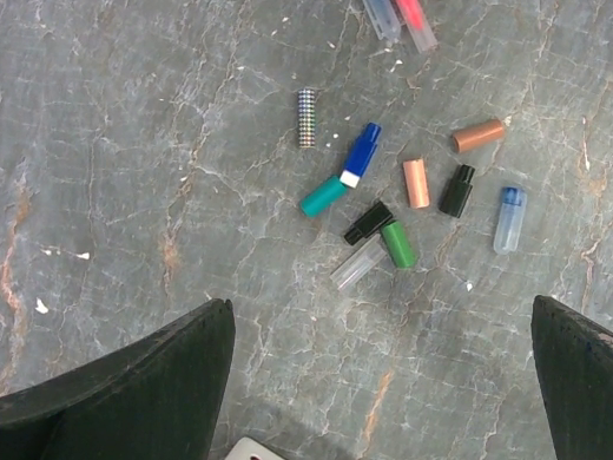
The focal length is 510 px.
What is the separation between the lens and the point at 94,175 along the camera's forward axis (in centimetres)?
35.5

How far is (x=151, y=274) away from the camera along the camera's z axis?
0.359 meters

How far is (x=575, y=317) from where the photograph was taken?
0.112 meters

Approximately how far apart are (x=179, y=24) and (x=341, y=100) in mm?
110

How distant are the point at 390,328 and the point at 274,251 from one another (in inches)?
3.69

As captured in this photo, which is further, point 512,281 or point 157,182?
point 157,182

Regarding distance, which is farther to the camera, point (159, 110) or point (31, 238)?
point (31, 238)

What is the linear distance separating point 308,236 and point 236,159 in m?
0.067

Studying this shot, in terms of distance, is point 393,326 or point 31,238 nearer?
point 393,326

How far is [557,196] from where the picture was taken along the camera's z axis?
314mm

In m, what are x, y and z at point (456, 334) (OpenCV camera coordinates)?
(0.102, 0.071, 0.334)

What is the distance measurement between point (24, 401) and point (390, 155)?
270 mm

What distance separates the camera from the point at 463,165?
315 mm

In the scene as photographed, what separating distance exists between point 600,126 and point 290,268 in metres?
0.223

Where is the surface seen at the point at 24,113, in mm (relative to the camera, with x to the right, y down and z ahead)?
(-177, -74, 357)

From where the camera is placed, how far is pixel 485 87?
1.025 ft

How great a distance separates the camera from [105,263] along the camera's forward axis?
1.189 feet

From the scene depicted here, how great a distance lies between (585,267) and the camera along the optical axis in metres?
0.316

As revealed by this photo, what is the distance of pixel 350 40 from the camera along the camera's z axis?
321 mm

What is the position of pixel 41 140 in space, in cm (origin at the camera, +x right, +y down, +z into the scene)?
(-16.7, -5.7, 35.7)

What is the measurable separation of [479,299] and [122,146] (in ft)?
0.832
